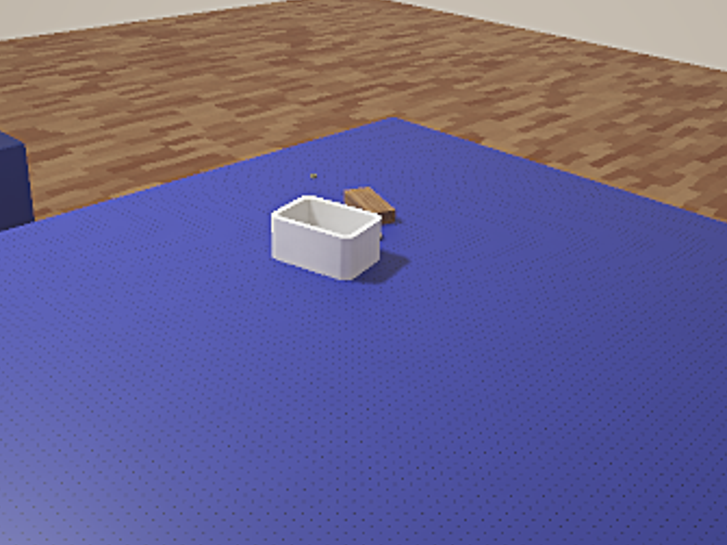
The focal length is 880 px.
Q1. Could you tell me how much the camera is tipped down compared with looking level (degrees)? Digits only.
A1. 28

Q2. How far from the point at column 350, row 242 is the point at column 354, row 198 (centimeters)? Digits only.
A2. 20.0

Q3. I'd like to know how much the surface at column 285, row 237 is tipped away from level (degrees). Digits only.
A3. 90

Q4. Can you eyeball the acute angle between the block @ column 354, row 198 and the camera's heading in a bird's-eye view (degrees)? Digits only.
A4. 25

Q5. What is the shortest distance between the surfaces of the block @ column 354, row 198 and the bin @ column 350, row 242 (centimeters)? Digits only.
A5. 6.5

